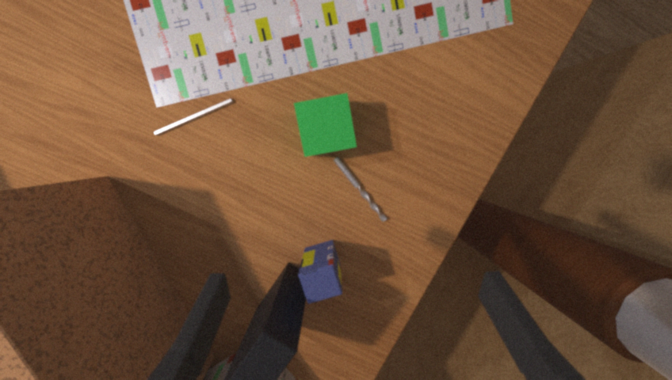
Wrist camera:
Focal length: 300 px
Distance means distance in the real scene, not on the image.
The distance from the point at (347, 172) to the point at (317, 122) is 56 mm.
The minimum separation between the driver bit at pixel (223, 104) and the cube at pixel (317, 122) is 54 mm.
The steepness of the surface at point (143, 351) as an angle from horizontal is 90 degrees.
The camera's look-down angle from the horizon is 81 degrees.
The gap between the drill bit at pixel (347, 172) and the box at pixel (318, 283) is 44 mm.
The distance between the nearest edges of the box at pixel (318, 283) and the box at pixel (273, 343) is 5 mm.
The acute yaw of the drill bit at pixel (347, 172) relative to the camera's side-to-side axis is 51 degrees.
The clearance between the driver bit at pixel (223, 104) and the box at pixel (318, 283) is 137 mm.
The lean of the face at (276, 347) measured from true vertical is 89 degrees.
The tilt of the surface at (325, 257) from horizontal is 90 degrees.
